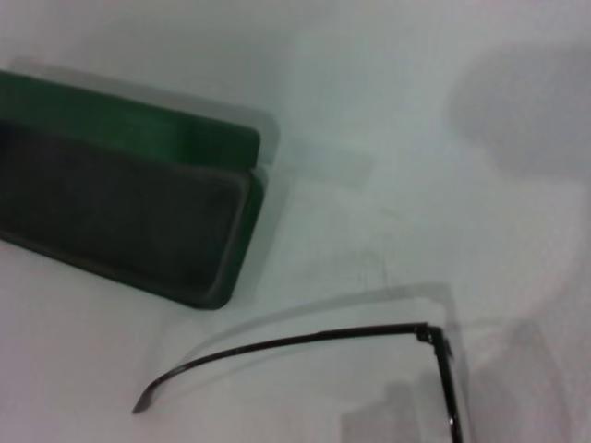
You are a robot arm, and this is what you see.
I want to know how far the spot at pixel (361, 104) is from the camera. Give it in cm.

I'd say 26.6 cm.

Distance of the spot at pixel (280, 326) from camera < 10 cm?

No

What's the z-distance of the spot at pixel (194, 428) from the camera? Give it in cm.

Somewhere near 24.9 cm.

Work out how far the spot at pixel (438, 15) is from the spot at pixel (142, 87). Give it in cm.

My estimate is 15.2 cm.

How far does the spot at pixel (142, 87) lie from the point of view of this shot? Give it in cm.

I'd estimate 29.4 cm.

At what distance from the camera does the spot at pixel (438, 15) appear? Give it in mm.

266 mm.

